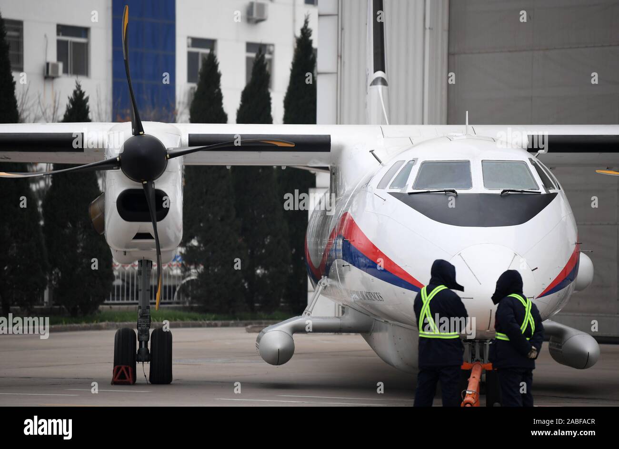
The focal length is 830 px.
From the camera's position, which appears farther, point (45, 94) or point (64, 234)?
point (45, 94)

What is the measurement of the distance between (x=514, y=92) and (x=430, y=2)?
2.69 metres

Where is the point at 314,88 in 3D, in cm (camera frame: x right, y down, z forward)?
(14, -393, 2412)

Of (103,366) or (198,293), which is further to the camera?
(198,293)

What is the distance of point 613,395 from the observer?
9.17 m

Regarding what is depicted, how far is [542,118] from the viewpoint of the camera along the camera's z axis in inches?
706

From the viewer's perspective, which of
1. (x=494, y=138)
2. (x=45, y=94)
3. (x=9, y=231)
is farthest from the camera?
(x=45, y=94)

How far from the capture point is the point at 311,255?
11.6 metres

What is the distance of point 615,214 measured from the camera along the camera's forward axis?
1734 centimetres

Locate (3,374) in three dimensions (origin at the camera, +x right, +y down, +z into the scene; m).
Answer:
(-4.05, 1.98, 11.03)

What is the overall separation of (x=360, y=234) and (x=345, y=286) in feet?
3.00

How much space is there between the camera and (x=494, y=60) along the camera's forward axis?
18.3 metres

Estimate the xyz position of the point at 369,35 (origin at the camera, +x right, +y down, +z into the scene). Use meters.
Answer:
(0.98, -3.10, 13.66)

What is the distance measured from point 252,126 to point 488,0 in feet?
30.6

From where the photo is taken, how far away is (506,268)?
21.4ft

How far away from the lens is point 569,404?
8.21 meters

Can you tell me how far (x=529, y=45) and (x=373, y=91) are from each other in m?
6.62

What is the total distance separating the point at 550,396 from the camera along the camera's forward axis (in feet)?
30.0

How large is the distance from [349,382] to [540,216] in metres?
4.05

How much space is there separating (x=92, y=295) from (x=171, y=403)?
41.7 feet

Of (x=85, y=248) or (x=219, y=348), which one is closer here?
(x=219, y=348)

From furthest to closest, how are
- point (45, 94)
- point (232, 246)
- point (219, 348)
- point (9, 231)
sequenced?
point (45, 94) → point (232, 246) → point (9, 231) → point (219, 348)

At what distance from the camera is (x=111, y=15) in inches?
1175
